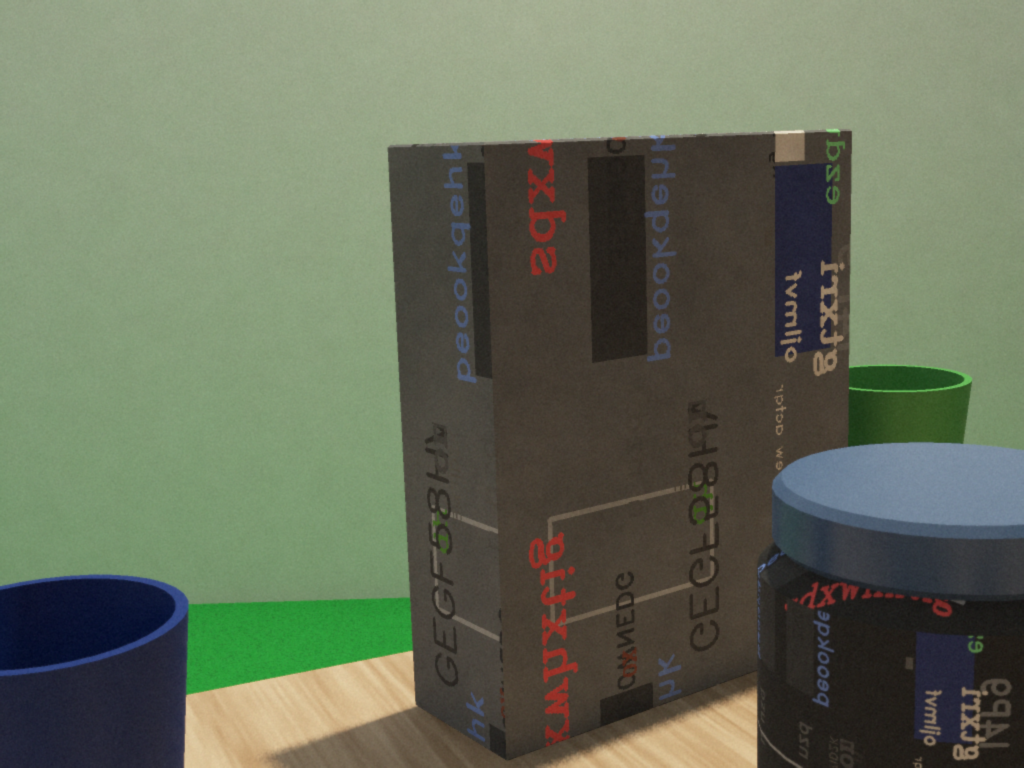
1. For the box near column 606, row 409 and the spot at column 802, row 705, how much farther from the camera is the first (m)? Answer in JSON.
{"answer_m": 0.17}
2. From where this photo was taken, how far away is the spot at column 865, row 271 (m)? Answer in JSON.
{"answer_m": 3.06}
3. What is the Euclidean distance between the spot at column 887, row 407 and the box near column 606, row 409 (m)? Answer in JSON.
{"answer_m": 0.16}
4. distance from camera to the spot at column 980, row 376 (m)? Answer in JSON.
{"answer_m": 3.10}
